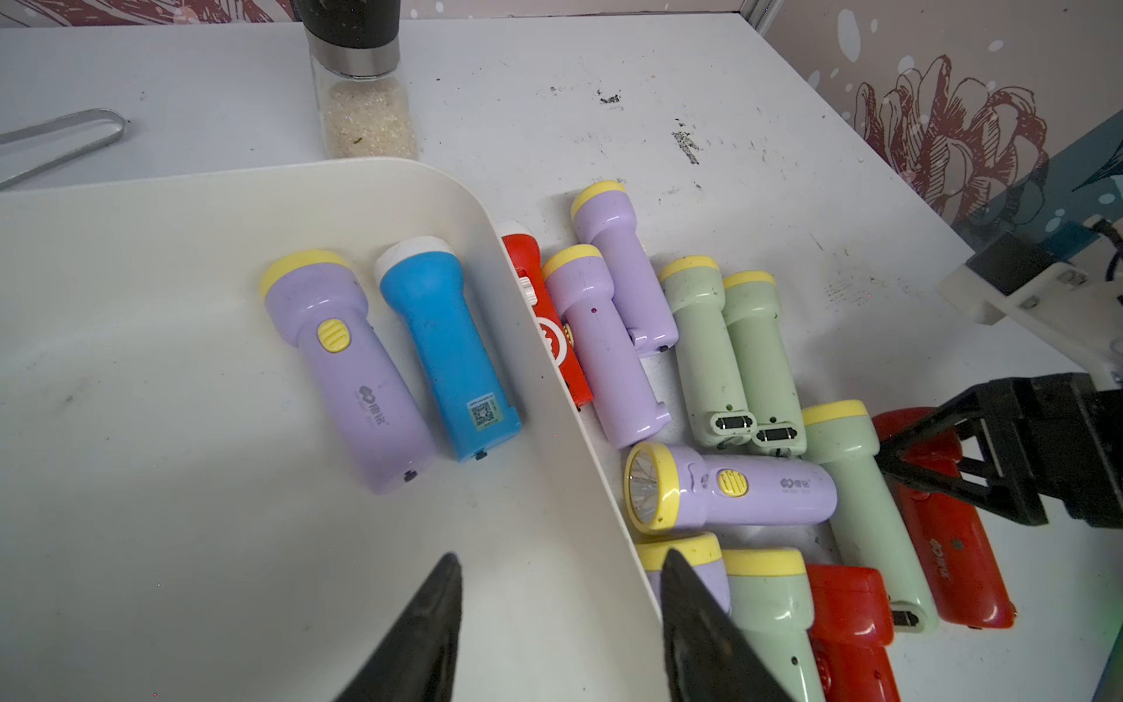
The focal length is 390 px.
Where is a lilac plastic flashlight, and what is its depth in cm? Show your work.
Location: (313, 296)
Opposite edges: (288, 256), (416, 475)
Apparent span = √((416 − 288)² + (475 − 256)²) = 254 px
Actual span ≈ 12.2 cm
Depth = focal length × actual span / apparent span = 390 × 12.2 / 254 = 18.7 cm
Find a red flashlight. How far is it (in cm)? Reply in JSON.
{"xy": [941, 520], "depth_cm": 24.7}
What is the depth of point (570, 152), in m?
0.364
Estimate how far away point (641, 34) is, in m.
0.498
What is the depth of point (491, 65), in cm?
39.3
